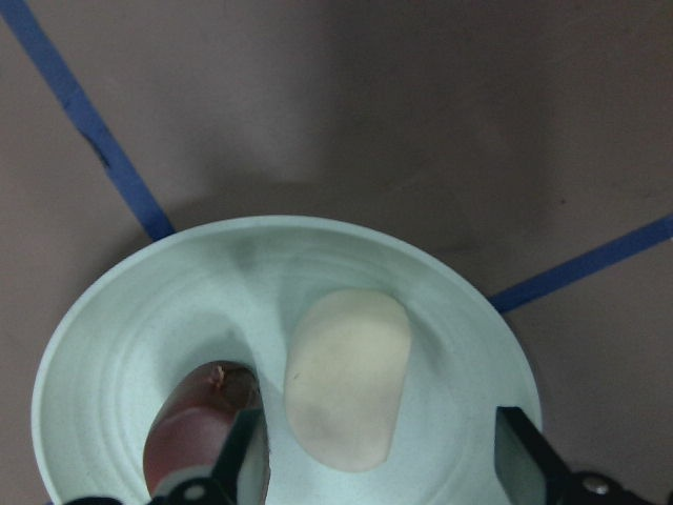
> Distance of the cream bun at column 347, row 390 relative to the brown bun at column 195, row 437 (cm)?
5.7
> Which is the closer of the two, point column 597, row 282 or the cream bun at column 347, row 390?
cream bun at column 347, row 390
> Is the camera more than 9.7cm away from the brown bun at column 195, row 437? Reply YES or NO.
YES.
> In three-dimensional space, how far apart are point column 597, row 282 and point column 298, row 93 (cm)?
14.0
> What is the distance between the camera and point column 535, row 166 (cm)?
18.0
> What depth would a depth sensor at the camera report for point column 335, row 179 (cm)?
18.1
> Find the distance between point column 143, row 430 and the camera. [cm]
21.1
